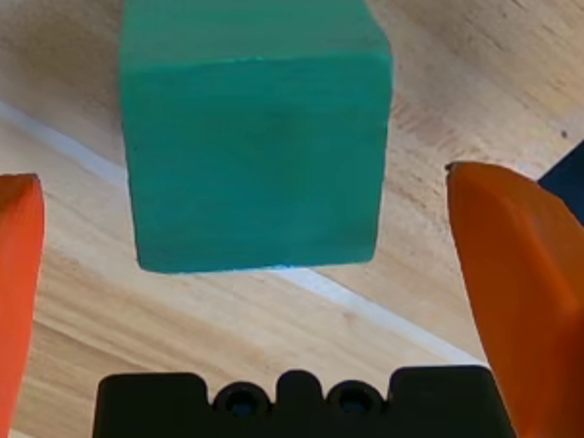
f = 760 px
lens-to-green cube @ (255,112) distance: 111 mm
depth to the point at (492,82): 161 mm
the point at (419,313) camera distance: 200 mm
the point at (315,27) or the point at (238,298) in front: the point at (315,27)
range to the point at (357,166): 120 mm
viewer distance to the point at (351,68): 109 mm
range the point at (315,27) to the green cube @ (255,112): 16 mm
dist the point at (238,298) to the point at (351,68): 92 mm
